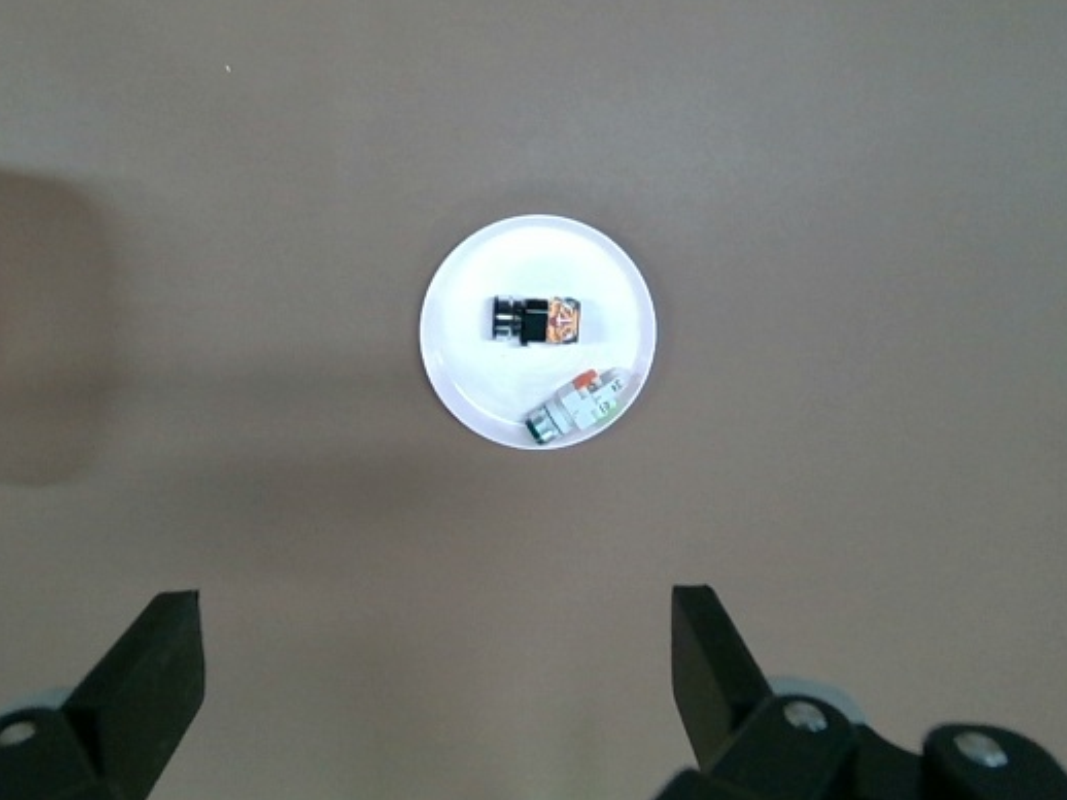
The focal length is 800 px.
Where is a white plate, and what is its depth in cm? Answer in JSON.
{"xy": [487, 380], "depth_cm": 64.5}
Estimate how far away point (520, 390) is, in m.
0.65
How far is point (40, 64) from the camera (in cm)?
63.3
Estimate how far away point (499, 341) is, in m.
0.64
